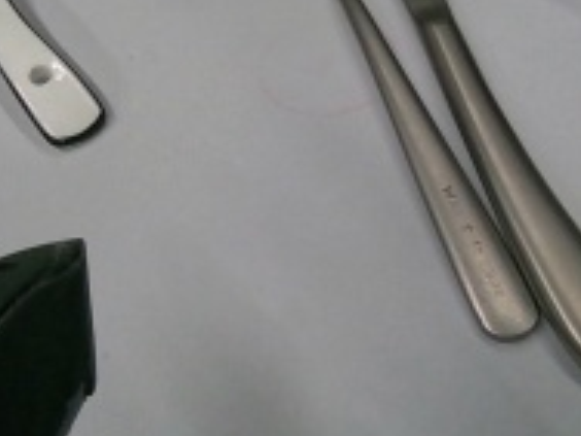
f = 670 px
[INFO] camera depth of the surface at x=526, y=236: 5.6 in
[INFO] the surface at x=267, y=375 depth (from camera): 5.4 in
[INFO] depth margin the surface at x=390, y=1 over the surface at x=224, y=403: 2.4 in
